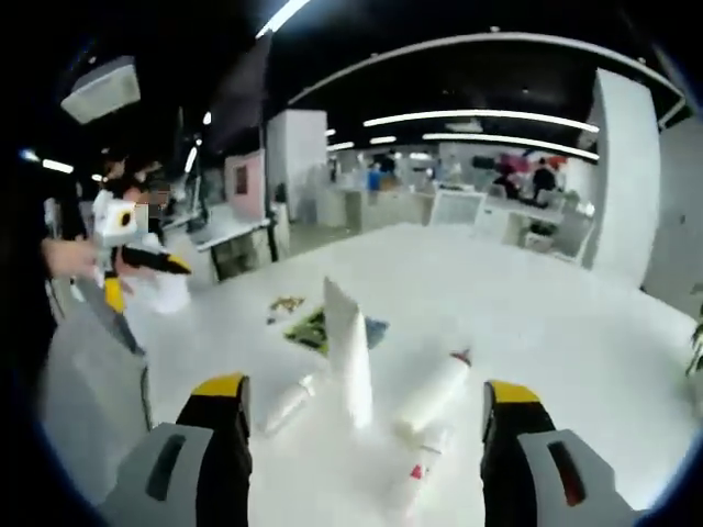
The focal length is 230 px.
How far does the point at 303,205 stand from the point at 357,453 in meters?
4.51

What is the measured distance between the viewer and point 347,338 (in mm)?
170

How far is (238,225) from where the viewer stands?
2.319 ft

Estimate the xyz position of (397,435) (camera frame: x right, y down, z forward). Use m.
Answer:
(0.037, 0.186, 0.223)

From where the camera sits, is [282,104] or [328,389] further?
[282,104]

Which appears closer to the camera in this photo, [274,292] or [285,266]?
[274,292]

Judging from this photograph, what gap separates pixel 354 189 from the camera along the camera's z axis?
318.6 cm

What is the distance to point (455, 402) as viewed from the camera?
0.26 metres

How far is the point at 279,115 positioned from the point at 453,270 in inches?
183.38

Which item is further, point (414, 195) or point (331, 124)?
point (331, 124)

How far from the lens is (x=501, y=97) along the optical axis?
100.70 inches

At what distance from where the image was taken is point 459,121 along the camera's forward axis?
11.343ft

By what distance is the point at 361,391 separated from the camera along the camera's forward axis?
0.20m

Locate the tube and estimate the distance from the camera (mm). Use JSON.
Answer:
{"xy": [349, 354], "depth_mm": 174}

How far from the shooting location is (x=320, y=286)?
1.886ft

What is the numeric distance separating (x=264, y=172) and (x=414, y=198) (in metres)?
2.14

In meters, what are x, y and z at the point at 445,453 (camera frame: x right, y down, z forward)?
(0.089, 0.200, 0.193)

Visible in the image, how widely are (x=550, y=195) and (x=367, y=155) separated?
3.79 m
